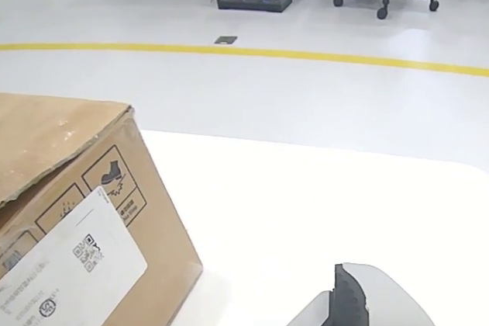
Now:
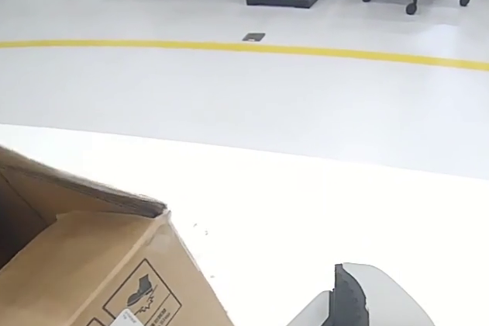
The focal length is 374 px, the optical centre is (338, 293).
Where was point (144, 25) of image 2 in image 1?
[113, 28]
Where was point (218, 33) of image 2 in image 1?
[191, 37]
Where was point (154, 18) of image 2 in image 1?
[124, 21]
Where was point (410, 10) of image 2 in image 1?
[381, 15]
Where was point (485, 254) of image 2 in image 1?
[453, 232]
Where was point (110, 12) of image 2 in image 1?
[78, 16]
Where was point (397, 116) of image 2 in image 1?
[370, 117]
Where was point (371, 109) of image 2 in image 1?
[344, 110]
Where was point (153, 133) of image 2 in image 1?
hidden
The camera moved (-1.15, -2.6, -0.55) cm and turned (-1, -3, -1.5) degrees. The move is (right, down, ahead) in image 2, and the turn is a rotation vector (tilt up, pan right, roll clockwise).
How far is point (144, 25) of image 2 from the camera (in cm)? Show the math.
In image 1: (113, 28)
Lens distortion: too large to triangulate
Depth by eye ~ 233.0 cm
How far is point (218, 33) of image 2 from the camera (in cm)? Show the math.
In image 1: (191, 37)
Lens distortion: too large to triangulate
Depth by eye ~ 217.5 cm
